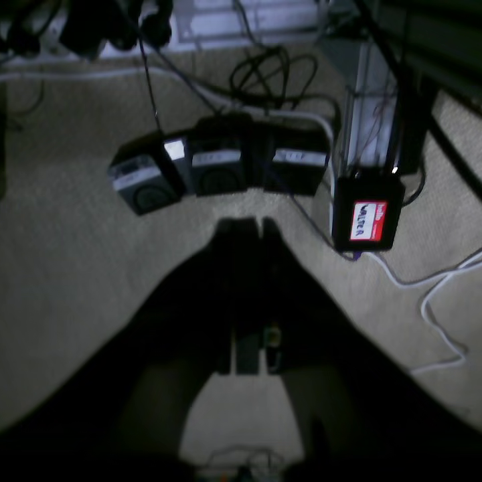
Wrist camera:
Input: Give your best guess for how wide the red-labelled box is.
[A] 45.1 cm [B] 27.5 cm [C] 10.2 cm [D] 16.8 cm
Output: [C]
Input: How far does the red-labelled box lie from the point of view of this shot?
[A] 34.2 cm [B] 59.0 cm
Output: [B]
